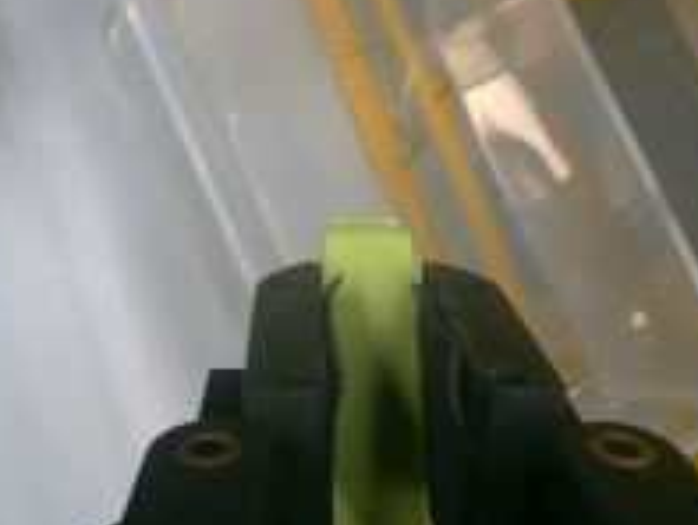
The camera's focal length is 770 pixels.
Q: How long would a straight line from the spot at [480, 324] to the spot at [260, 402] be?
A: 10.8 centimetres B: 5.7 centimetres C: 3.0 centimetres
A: C
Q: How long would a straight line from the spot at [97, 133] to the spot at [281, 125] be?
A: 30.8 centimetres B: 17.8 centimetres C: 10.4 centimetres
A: C
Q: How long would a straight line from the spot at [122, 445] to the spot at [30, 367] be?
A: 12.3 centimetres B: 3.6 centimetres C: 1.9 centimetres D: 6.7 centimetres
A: D
